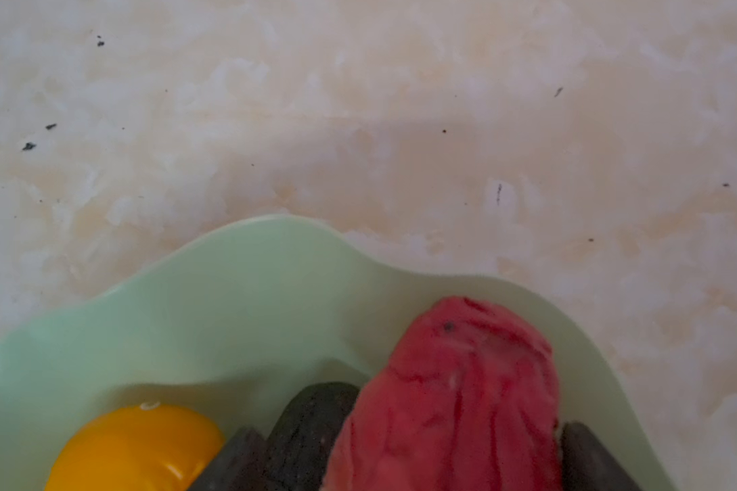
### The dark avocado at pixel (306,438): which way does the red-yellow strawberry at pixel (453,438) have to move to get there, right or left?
Left

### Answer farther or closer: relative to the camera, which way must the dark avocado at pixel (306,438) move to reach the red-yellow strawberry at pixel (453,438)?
Closer

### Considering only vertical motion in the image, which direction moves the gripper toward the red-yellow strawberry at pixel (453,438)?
Up

